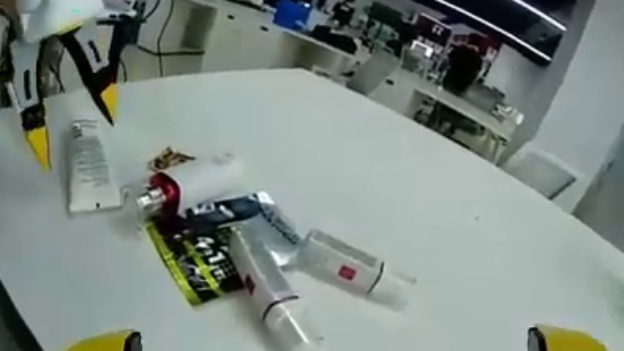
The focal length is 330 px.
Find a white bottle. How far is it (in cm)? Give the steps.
Position in the image: (327, 258)
Endpoints: (346, 289), (363, 252)
Size in the image = √((363 - 346)² + (289 - 252)²) = 41 px
Real size ≈ 4.2 cm
Distance = focal length × real size / size in the image = 330 × 4.2 / 41 = 33.8 cm
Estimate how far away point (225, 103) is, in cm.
63.5
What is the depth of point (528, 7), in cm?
371.8
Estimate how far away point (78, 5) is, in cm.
17.0
